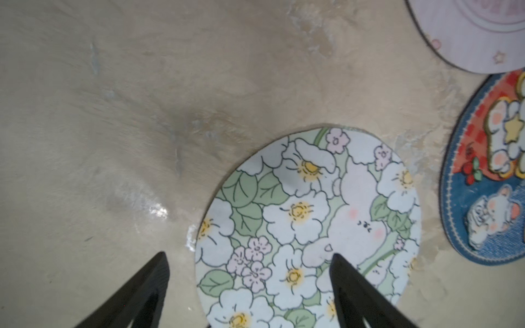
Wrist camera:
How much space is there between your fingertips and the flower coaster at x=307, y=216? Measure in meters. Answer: 0.049 m
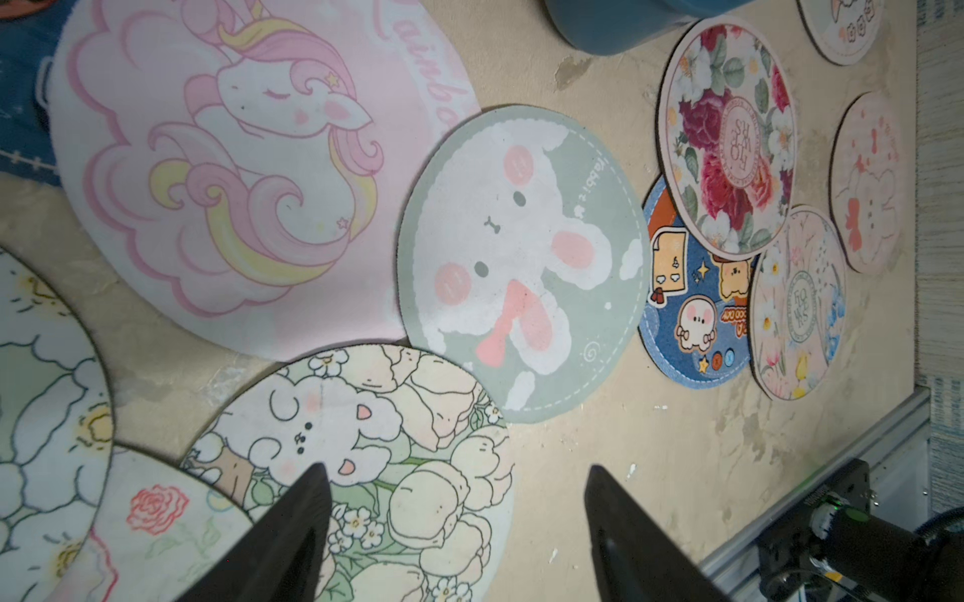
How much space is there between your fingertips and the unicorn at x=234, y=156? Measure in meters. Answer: 0.152 m
